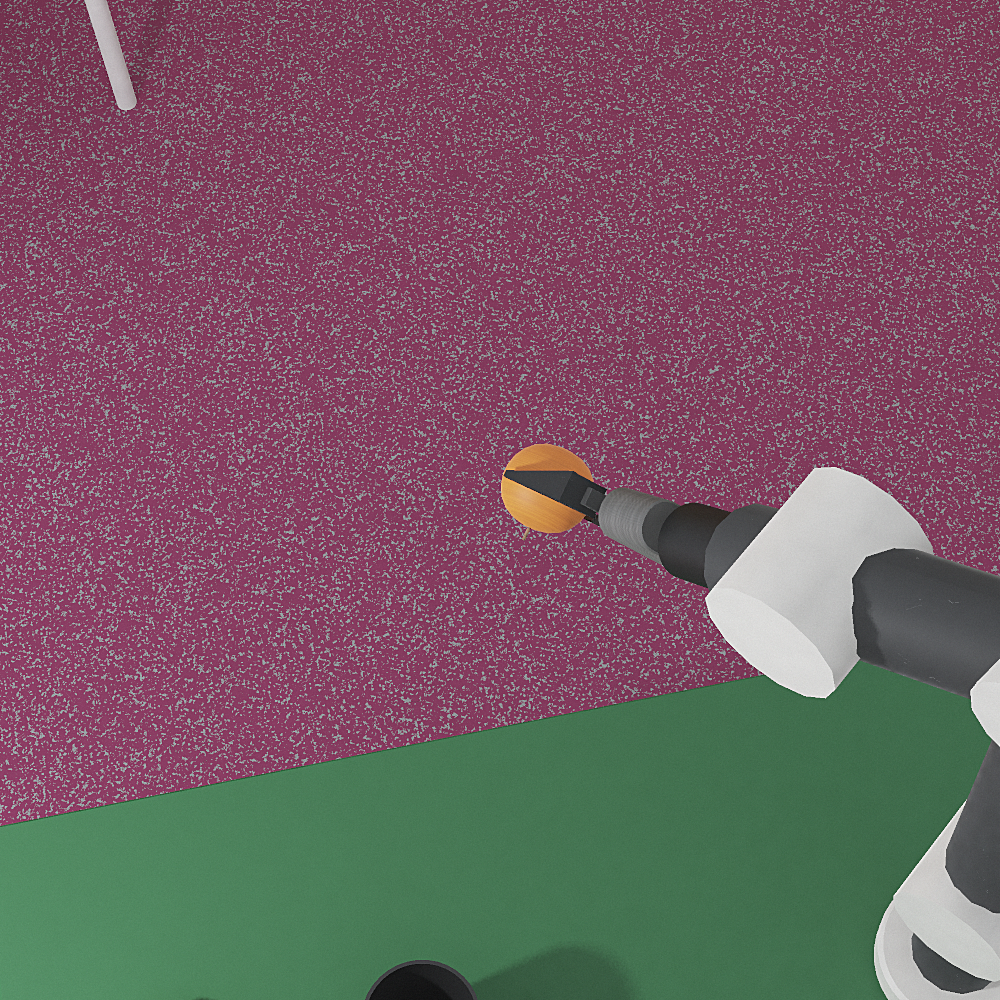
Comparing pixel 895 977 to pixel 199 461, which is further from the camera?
pixel 199 461

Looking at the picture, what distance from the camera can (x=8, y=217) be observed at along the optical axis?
3.105 m

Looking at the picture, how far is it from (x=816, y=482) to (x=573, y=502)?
0.672 ft

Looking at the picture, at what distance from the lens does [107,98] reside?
319.5 cm

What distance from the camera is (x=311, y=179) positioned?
3.112 meters

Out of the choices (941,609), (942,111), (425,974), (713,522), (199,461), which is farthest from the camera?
(942,111)

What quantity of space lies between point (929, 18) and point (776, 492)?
2.642 feet

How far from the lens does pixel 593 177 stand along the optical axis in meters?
3.092

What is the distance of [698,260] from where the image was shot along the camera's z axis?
302.1 cm

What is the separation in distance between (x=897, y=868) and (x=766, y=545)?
1.931 ft

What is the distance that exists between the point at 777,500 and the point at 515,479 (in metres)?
1.330

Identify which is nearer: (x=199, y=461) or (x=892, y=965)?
(x=892, y=965)

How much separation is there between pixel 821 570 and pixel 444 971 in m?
0.571

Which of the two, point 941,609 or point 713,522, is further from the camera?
point 713,522

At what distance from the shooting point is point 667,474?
9.416 feet

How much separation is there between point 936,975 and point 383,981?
0.420m

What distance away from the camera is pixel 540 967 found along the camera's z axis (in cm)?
177.3

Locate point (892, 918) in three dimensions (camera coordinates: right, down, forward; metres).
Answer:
(0.306, 0.326, 1.743)

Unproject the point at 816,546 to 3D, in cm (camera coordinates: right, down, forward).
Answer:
(18.2, 2.7, 128.7)

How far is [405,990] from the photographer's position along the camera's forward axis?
172.4 cm

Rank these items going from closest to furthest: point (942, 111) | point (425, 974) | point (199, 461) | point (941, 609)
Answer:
point (941, 609), point (425, 974), point (199, 461), point (942, 111)

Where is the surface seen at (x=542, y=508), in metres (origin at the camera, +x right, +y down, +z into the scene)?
(0.030, 0.006, 1.581)

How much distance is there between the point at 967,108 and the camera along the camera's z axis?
10.232 ft
